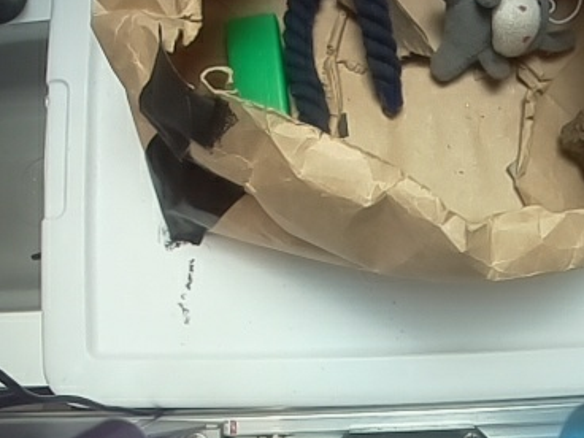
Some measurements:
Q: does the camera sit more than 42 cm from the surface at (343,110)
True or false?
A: false
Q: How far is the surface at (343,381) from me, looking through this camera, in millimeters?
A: approximately 280 mm
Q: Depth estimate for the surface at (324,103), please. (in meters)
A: approximately 0.295 m
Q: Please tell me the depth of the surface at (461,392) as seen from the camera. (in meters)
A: approximately 0.271 m
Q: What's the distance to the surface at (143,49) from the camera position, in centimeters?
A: approximately 21.6 cm
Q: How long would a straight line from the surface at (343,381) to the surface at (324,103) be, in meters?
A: approximately 0.153 m
